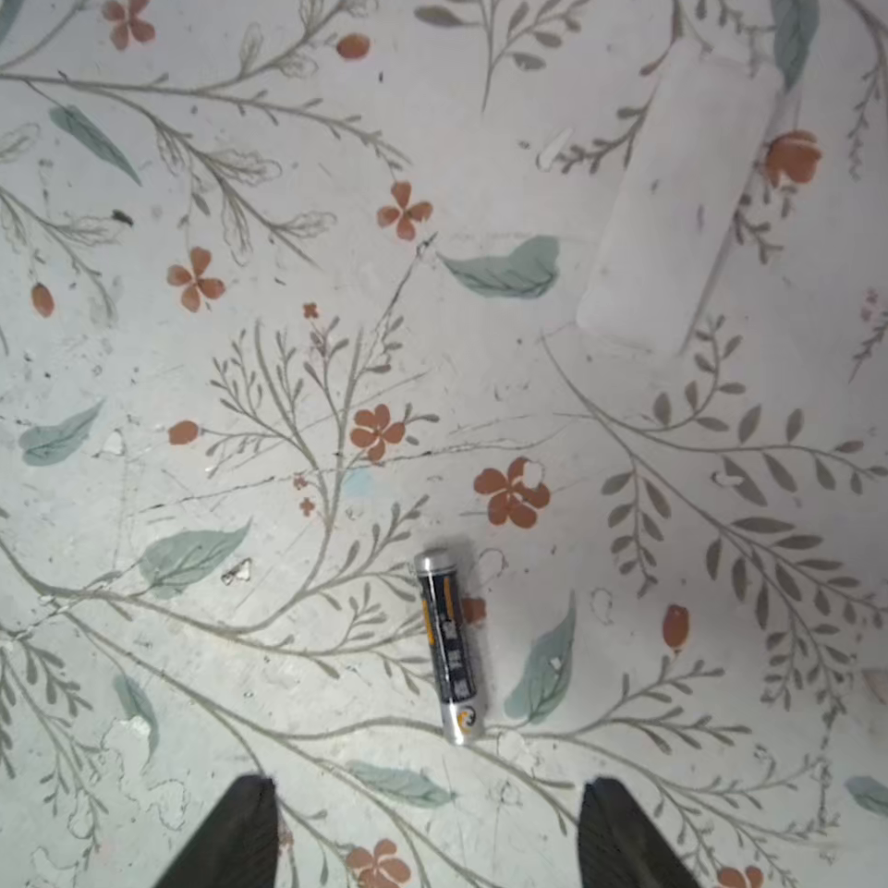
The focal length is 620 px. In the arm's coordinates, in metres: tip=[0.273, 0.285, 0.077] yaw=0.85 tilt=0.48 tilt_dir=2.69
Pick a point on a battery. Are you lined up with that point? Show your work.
Battery: pixel (437, 569)
Where the gripper would land: (451, 684)
Gap right in the picture ≈ -0.003 m
Gap up in the picture ≈ 0.026 m
Picture right, in the arm's axes = (cos(yaw), sin(yaw)) = (cos(0.85), sin(0.85)) = (0.660, 0.751)
Picture up, in the arm's axes = (-sin(yaw), cos(yaw)) = (-0.751, 0.660)
Move = gap right · picture right + gap up · picture up = -0.003 · (0.660, 0.751) + 0.026 · (-0.751, 0.660) = (-0.022, 0.015) m
Goal = tip + move = (0.273, 0.285) + (-0.022, 0.015) = (0.251, 0.300) m
Distance to move = √((-0.022)² + 0.015²) = 0.027 m
Lined up (within 0.02 m)? 0.027 ≥ 0.02, so no
